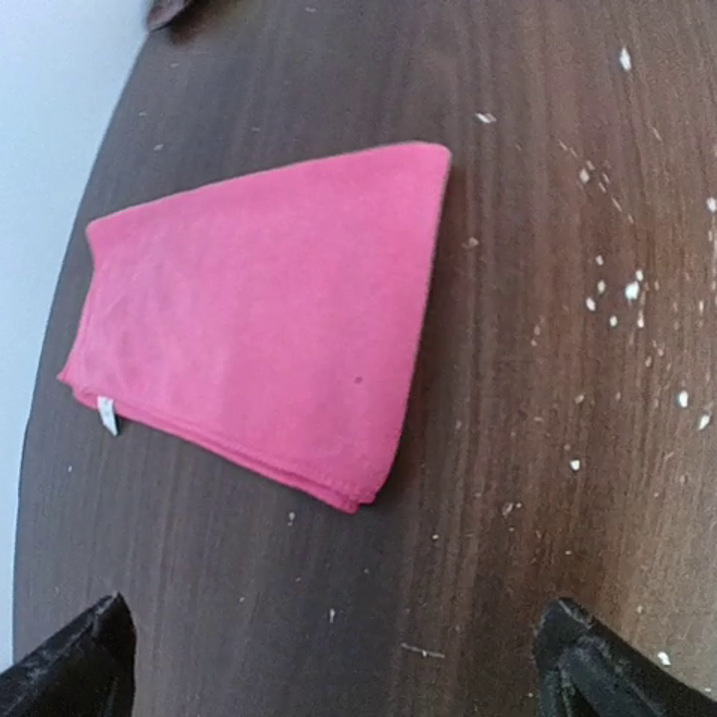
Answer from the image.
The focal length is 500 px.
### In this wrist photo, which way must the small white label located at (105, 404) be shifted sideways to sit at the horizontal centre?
Right.

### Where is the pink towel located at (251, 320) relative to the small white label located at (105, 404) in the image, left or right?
Right.

